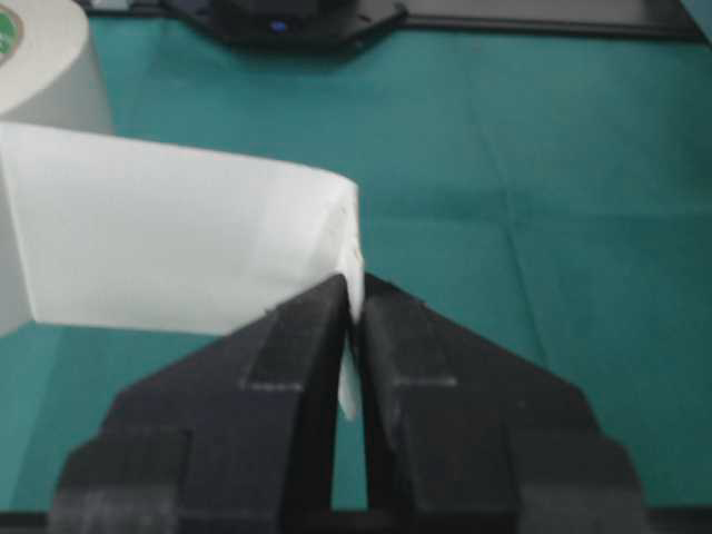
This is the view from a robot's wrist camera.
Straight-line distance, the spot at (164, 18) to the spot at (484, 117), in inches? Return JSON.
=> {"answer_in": 11.1}
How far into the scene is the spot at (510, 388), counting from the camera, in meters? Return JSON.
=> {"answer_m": 0.087}
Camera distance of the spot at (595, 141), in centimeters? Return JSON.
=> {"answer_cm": 51.5}
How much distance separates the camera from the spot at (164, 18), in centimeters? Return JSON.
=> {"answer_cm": 60.2}
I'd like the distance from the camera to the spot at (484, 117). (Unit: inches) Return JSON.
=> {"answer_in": 20.8}
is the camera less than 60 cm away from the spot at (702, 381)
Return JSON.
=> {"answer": true}
